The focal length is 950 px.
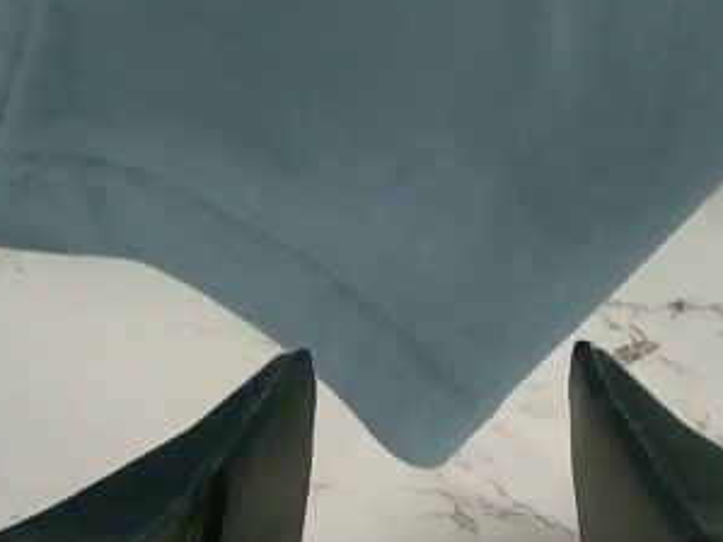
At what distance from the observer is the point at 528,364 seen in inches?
8.30

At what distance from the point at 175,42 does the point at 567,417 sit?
119mm

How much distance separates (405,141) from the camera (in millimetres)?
182

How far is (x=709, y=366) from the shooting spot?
0.662 feet

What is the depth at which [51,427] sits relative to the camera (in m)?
0.253

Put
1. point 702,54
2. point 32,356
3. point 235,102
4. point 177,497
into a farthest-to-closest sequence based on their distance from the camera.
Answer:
1. point 32,356
2. point 235,102
3. point 702,54
4. point 177,497

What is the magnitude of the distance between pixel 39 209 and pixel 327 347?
0.225 feet

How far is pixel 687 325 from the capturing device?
196mm

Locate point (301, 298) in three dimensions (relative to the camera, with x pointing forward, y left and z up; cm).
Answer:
(21.1, 1.3, -0.6)

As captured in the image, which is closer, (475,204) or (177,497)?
(177,497)

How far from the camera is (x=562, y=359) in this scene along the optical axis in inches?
8.20

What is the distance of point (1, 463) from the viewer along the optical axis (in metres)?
0.266

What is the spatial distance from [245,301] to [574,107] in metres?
0.086

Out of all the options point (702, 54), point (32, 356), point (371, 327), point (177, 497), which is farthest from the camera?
point (32, 356)

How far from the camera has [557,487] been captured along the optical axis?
234mm

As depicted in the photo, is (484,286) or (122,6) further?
(484,286)

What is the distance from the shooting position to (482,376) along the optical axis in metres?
0.215

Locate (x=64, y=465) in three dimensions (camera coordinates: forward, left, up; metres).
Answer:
(0.262, 0.079, -0.052)

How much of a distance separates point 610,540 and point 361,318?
10.6 centimetres

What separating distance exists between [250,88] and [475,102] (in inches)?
1.67

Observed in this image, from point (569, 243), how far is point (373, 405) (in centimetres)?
6.5

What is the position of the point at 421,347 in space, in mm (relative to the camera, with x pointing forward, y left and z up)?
(213, -14, -17)
